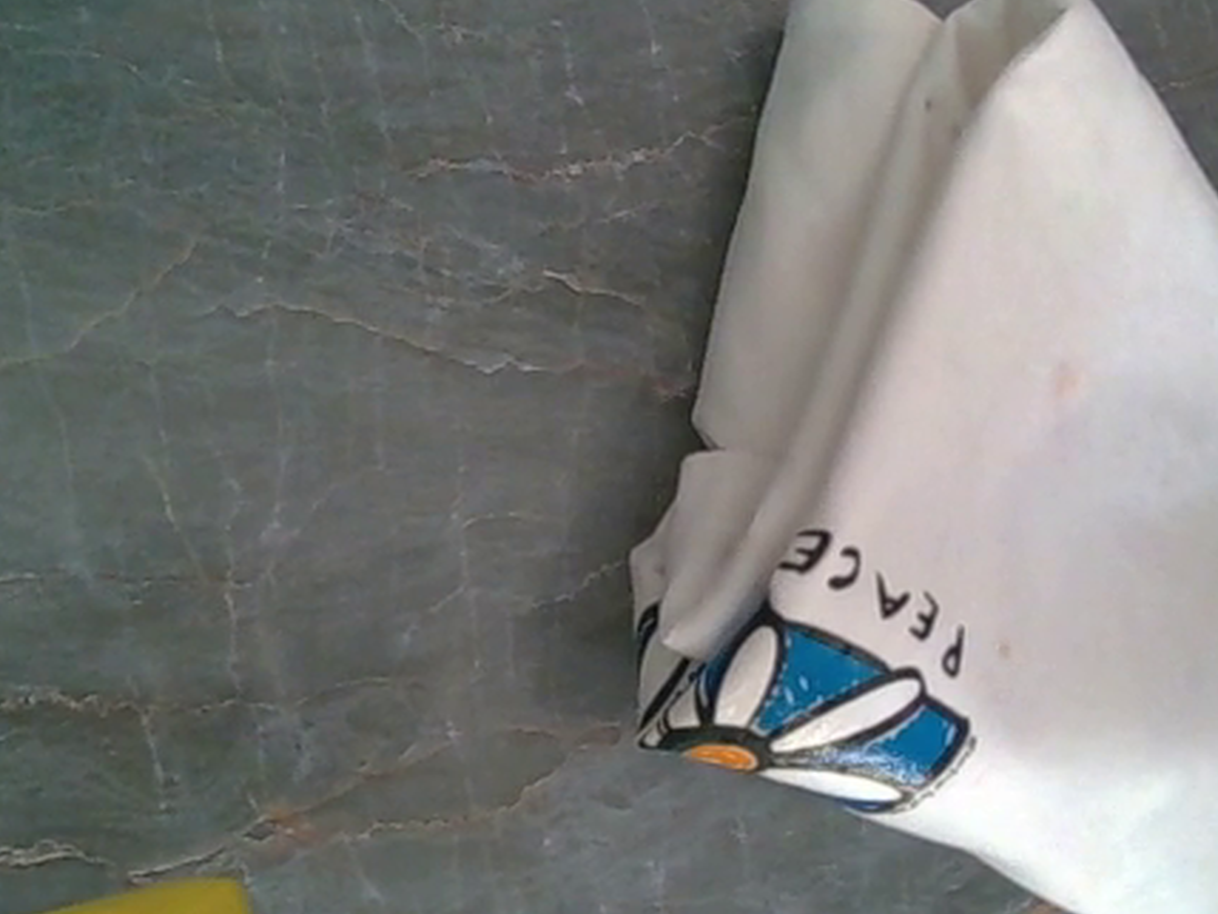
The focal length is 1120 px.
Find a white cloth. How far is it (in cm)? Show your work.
Location: (1011, 573)
Edges: (987, 862), (1190, 158)
Apparent size = √((1190 - 987)² + (862 - 158)²) = 733 px
True size ≈ 16.4 cm
Depth = focal length × true size / apparent size = 1120 × 16.4 / 733 = 25.1 cm
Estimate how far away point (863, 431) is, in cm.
20.9
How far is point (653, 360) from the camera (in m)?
0.255
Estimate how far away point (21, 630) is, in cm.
19.5
